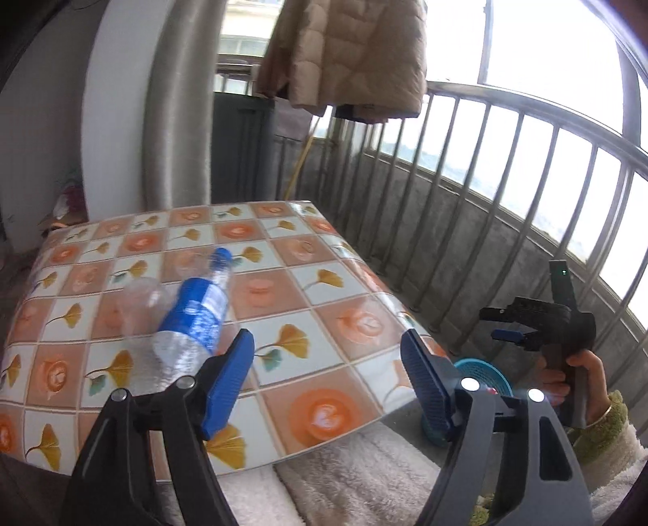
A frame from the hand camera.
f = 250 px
how far apart the table at (324,291) and pixel (444,256)
Options: 164.6 centimeters | 51.6 centimeters | 92.1 centimeters

92.1 centimeters

how far apart pixel (141,417) and pixel (484,393)
Options: 36.6 centimeters | 20.6 centimeters | 11.5 centimeters

11.5 centimeters

how far apart pixel (290,89) and pixel (379,296)
Options: 145.1 centimeters | 78.4 centimeters | 42.3 centimeters

78.4 centimeters

how far apart pixel (416,209) and pixel (234,321)
Options: 56.6 centimeters | 350.8 centimeters | 191.0 centimeters | 104.0 centimeters

104.0 centimeters

How far is the table at (324,291) from me, looking through this camera?
Options: 16.8 centimeters | 8.1 centimeters | 35.0 centimeters

35.0 centimeters

